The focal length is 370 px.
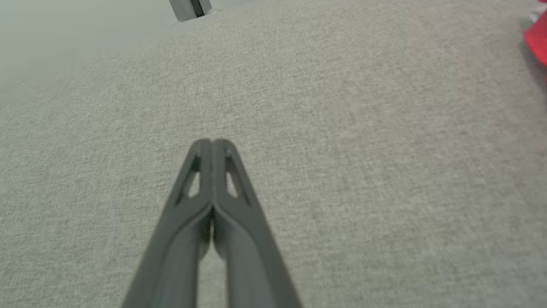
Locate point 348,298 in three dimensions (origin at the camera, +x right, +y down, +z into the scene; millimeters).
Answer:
(27, 53, 145)

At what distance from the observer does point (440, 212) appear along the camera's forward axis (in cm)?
16.0

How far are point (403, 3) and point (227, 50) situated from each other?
0.14m

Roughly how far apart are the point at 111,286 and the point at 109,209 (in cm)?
4.7

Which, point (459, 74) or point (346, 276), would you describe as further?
point (459, 74)

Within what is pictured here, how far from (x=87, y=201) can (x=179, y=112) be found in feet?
0.27

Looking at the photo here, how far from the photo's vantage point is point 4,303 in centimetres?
17.0

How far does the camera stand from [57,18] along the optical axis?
0.63 metres

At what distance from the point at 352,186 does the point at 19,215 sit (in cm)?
19.8

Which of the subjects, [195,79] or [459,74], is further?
[195,79]

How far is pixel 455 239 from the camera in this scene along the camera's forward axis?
152 mm

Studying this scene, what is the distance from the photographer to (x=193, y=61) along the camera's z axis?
0.29 metres

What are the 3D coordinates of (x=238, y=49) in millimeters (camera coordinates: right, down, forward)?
(-27, -83, 286)

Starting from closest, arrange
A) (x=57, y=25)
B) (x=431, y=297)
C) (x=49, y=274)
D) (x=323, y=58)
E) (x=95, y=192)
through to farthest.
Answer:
(x=431, y=297) < (x=49, y=274) < (x=95, y=192) < (x=323, y=58) < (x=57, y=25)

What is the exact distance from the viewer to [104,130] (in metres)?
0.25

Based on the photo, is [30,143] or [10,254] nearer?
[10,254]

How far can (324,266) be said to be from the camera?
0.15 m

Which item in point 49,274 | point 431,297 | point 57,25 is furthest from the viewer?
point 57,25

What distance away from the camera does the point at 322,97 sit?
0.722 feet

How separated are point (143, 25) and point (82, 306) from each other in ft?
1.99

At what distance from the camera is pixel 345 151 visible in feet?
0.62

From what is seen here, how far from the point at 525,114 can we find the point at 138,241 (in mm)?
193

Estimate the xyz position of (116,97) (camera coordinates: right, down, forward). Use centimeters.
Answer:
(-12.7, -4.5, 28.0)
